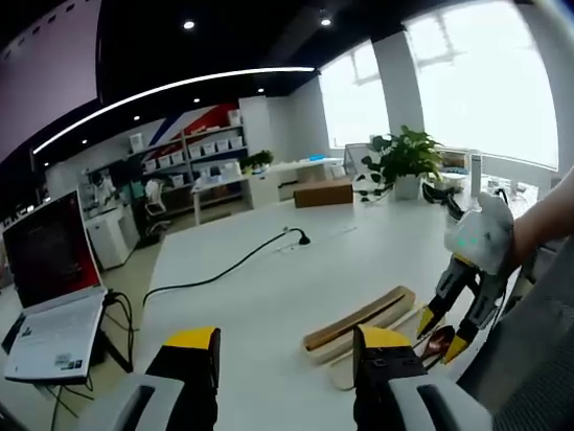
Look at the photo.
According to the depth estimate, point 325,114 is 476 cm from the camera.
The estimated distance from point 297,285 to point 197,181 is 353 cm.
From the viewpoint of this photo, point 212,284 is 58 cm away.
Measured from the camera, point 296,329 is 38 cm away.
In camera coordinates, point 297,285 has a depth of 52 cm.
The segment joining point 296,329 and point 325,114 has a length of 517 cm.
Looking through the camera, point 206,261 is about 72 cm away.
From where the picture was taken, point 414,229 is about 68 cm away.
